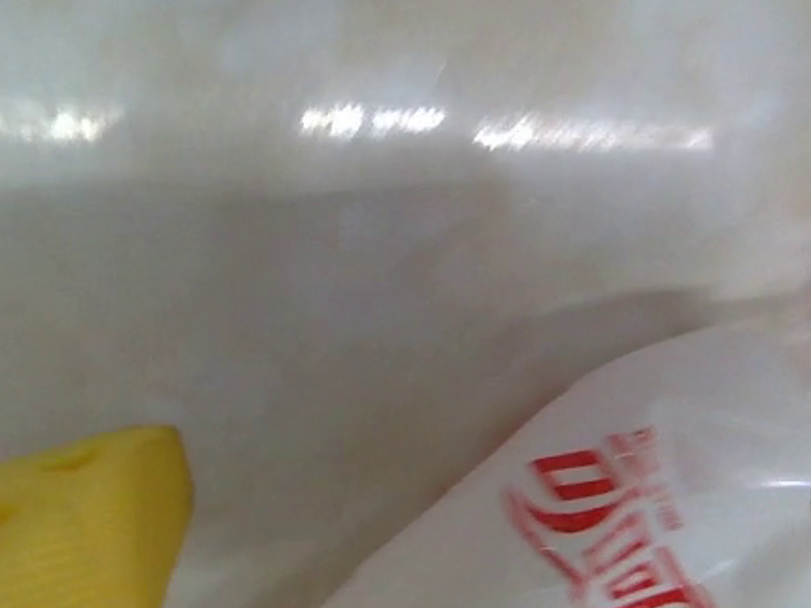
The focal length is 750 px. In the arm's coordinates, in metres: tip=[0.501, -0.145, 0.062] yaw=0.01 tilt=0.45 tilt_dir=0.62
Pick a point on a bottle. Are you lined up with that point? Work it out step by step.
Bottle: pixel (642, 516)
Where the gripper would land: (415, 346)
Offset right in the picture ≈ 0.030 m
Offset up in the picture ≈ -0.022 m
Picture right, in the arm's axes = (cos(yaw), sin(yaw)) = (cos(0.01), sin(0.01)) = (1.000, 0.010)
Picture up, in the arm's axes = (-sin(yaw), cos(yaw)) = (-0.010, 1.000)
Move = offset right * picture right + offset up * picture up = 0.030 * (1.000, 0.010) + (-0.022) * (-0.010, 1.000) = (0.030, -0.022) m
Target = tip + move = (0.501, -0.145) + (0.030, -0.022) = (0.531, -0.167) m
Distance to move = sqrt(0.030^2 + (-0.022)^2) = 0.037 m
Lined up (within 0.02 m)? 0.037 >= 0.02, so no
